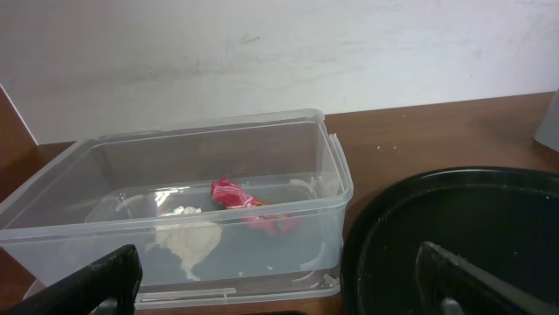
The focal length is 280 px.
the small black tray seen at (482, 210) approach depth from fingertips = 195 mm
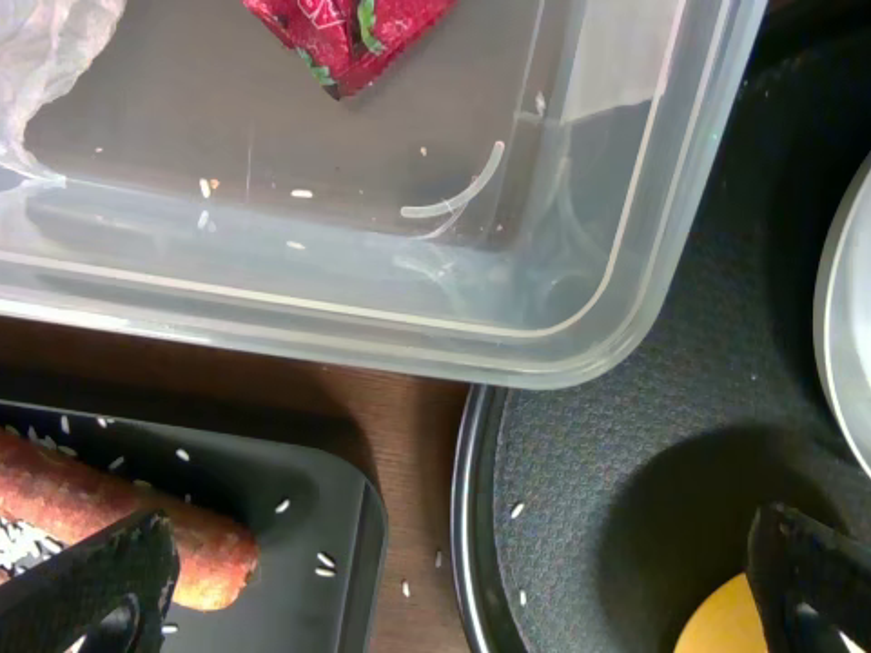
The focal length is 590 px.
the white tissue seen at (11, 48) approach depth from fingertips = 104 mm
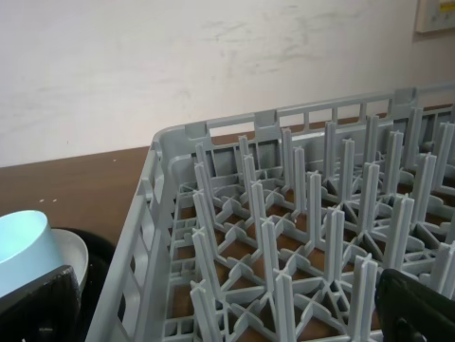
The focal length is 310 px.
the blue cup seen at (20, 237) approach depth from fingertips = 173 mm
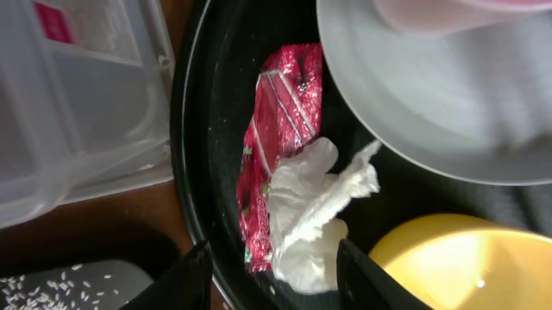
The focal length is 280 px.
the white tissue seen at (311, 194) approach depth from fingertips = 56 mm
